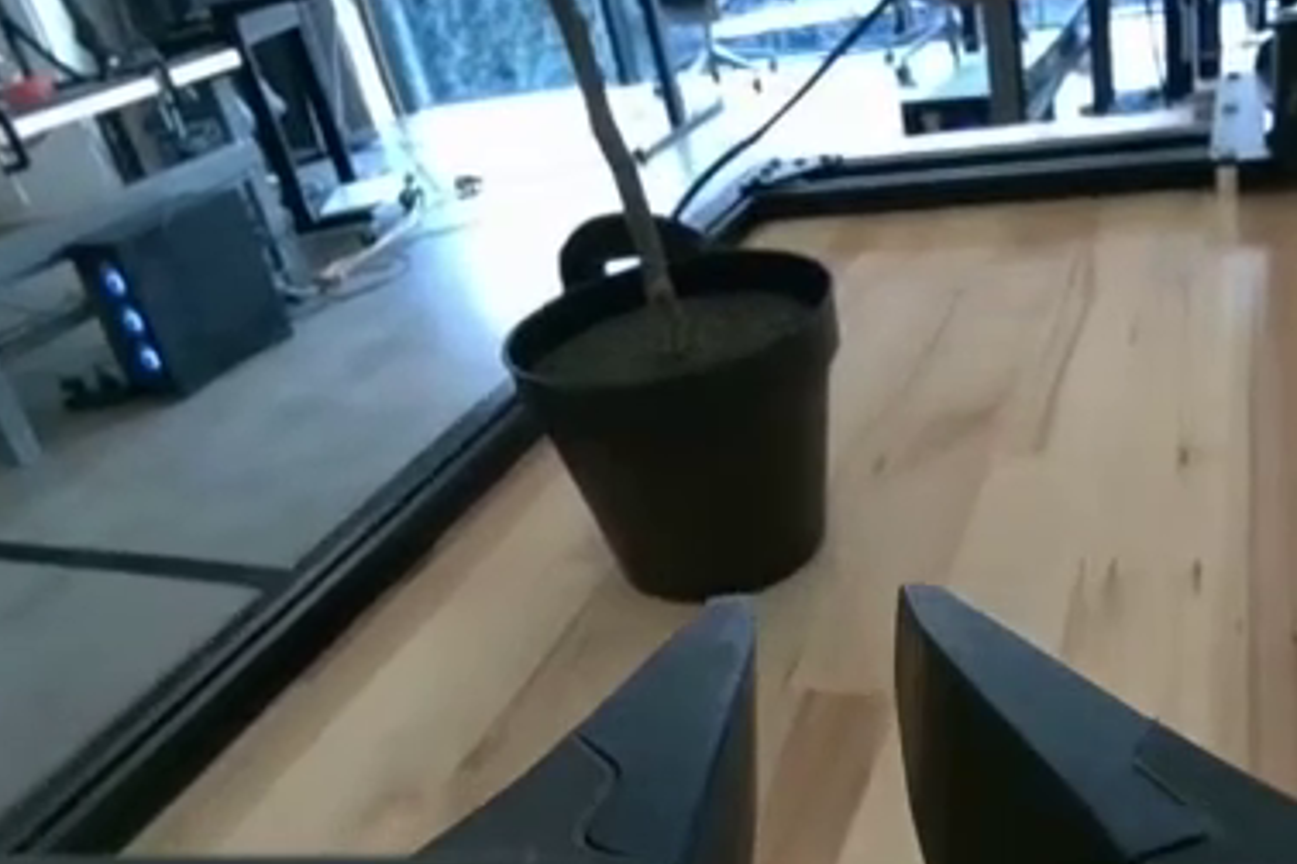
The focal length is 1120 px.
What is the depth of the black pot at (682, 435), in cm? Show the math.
Real size ≈ 10.6 cm
Edge pixels: (524, 401), (826, 423)
Apparent size = √((826 - 524)² + (423 - 401)²) = 303 px
Depth = focal length × real size / apparent size = 1120 × 10.6 / 303 = 39.2 cm
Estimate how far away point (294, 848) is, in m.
0.339
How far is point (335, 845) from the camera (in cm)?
33.7
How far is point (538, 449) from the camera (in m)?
0.553
